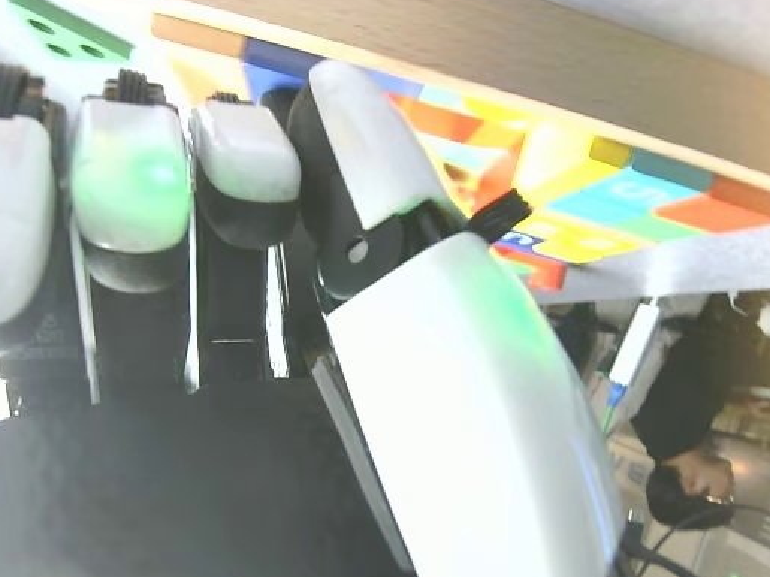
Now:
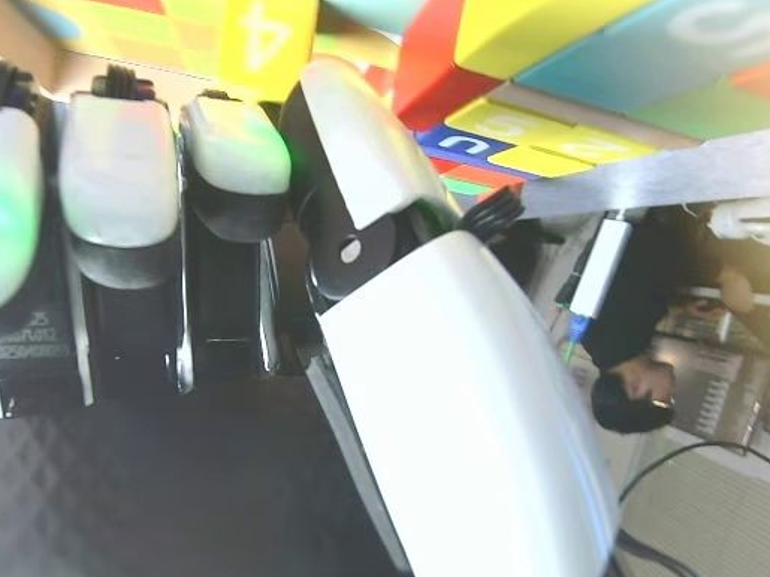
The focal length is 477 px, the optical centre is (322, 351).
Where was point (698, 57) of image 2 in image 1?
[631, 202]
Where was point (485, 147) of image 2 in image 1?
[531, 240]
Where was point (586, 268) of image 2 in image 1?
[624, 343]
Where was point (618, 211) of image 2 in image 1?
[652, 298]
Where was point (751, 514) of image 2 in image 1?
out of view
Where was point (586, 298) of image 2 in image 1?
[624, 368]
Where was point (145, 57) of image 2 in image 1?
hidden
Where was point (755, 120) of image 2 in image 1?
[678, 232]
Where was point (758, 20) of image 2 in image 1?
[648, 190]
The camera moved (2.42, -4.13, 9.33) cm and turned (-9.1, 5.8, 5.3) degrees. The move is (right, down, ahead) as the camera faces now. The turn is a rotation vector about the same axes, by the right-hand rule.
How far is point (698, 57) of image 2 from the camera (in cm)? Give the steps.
Match in image 1: (631, 202)
Lens distortion: too large to triangulate
Depth: about 8.4 cm
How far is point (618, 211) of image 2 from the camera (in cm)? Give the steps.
Match in image 1: (652, 298)
Lens distortion: too large to triangulate
Depth: about 41.8 cm
